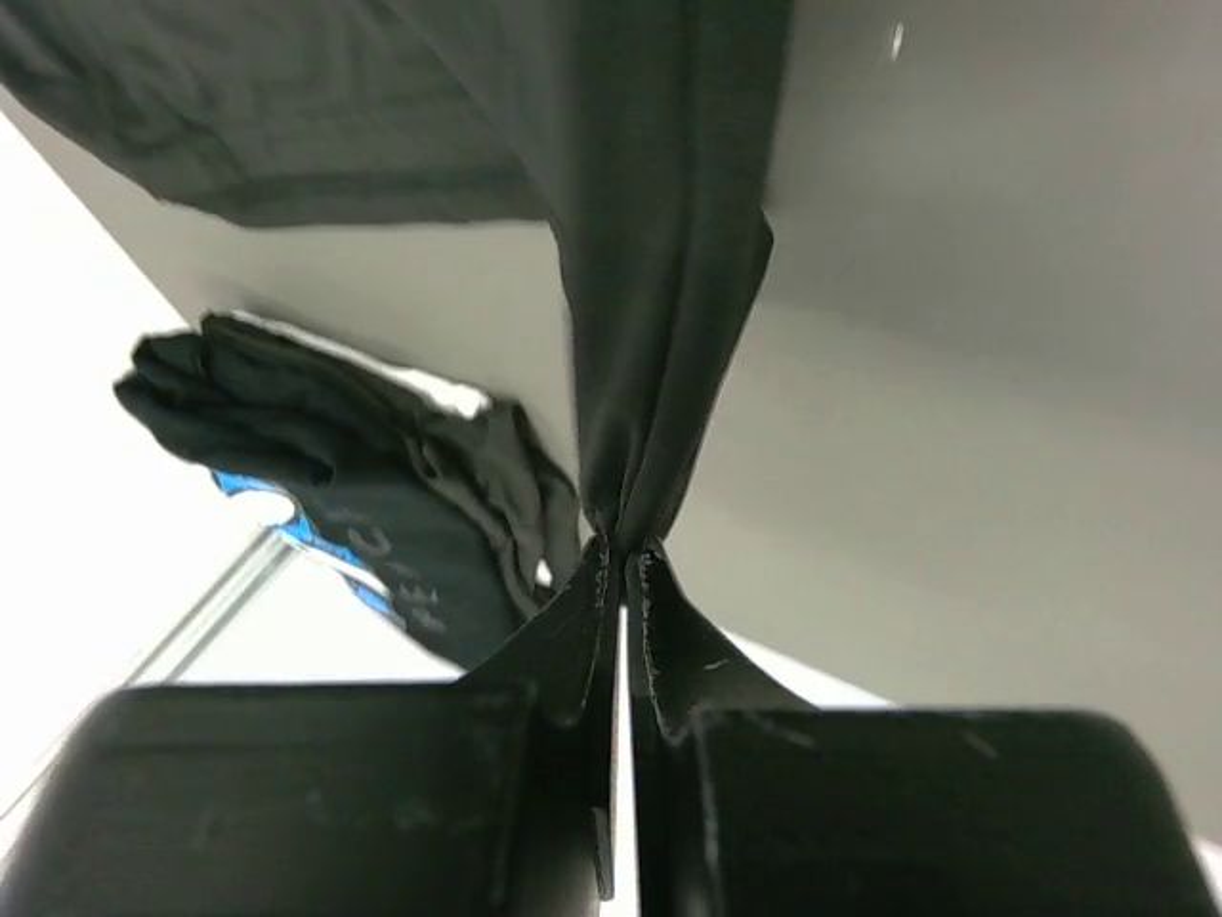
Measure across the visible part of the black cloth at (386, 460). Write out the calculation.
Real size ~ 21.8 cm
Endpoints: (203, 321), (535, 573)
Apparent size = sqrt((535 - 203)**2 + (573 - 321)**2) = 417 px
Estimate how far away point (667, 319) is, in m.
0.16
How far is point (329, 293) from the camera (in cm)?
34.8
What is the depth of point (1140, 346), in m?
0.16
